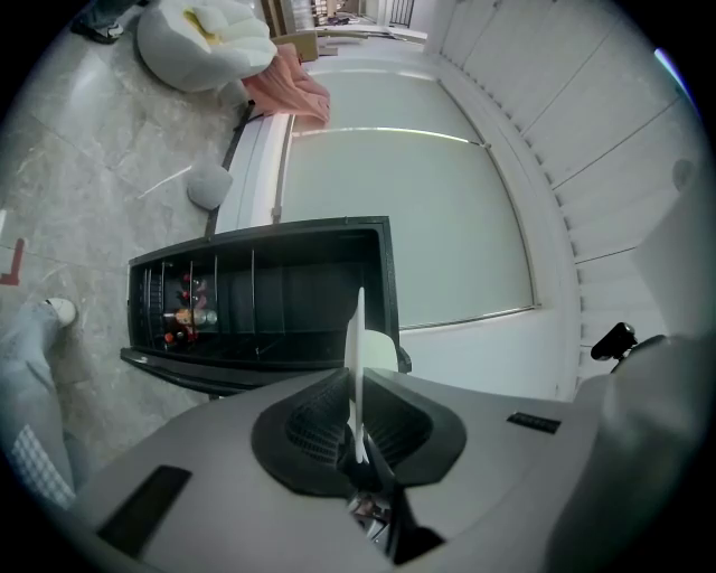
Operator: Could you estimate how far pixel column 291, row 198 is from the camera?
Robot: 108.7 cm.
Operator: What's the z-distance of pixel column 282, row 340 from the camera?
Robot: 52.5 cm.
Operator: which is nearer, pixel column 329, row 327 or pixel column 297, row 199
Robot: Pixel column 329, row 327.
Operator: How far is pixel column 371, row 171 from me, looking through this camera?
Robot: 111.2 cm.
Operator: How far from the camera would you say pixel column 425, row 283 is?
Robot: 101.5 cm.
Operator: In this picture, how far from the camera is pixel column 392, row 157?
Robot: 113.5 cm.
Operator: How far apart, point to point, are pixel column 291, row 198 and pixel column 392, row 157?
Robot: 84.9 cm.
Operator: Please compute the straight-line distance between pixel column 282, row 340 and pixel column 329, row 327.
Robot: 18.0 cm.
